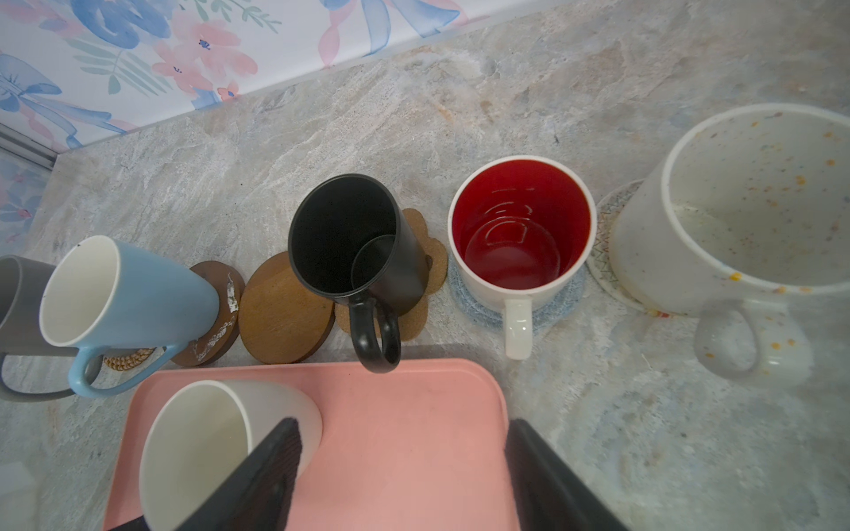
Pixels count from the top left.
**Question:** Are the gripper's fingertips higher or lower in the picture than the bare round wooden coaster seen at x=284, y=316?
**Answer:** Lower

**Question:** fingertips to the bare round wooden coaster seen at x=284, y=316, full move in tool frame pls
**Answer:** Left 0.113 m / down 0.088 m / forward 0.183 m

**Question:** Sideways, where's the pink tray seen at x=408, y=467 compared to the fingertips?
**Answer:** Right 0.007 m

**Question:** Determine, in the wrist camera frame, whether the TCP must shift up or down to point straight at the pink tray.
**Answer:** Down

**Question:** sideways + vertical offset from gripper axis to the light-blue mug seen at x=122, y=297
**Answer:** Left 0.210 m / down 0.035 m

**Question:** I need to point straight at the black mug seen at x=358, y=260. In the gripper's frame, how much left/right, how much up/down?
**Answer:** Left 0.039 m / down 0.039 m

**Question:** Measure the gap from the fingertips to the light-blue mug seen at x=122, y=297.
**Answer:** 0.251 m

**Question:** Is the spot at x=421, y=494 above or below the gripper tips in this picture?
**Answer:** Below

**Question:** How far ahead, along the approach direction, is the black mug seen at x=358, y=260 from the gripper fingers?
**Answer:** 0.198 m

